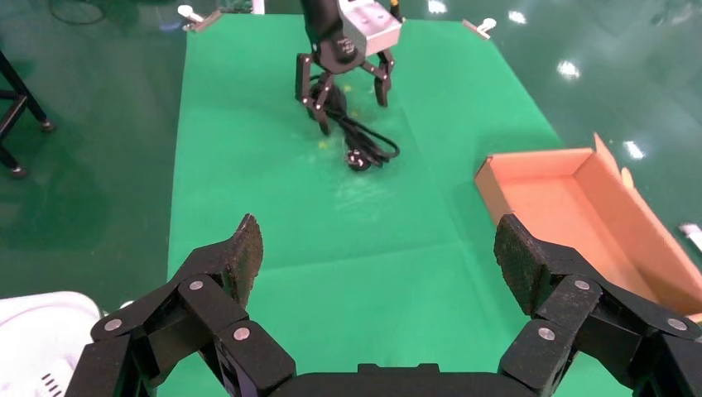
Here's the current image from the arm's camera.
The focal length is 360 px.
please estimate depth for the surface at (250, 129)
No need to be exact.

49 centimeters

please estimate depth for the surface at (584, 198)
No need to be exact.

53 centimeters

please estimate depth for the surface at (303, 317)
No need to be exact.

36 centimeters

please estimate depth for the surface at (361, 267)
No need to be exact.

40 centimeters

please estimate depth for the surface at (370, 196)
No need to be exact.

46 centimeters

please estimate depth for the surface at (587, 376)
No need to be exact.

37 centimeters

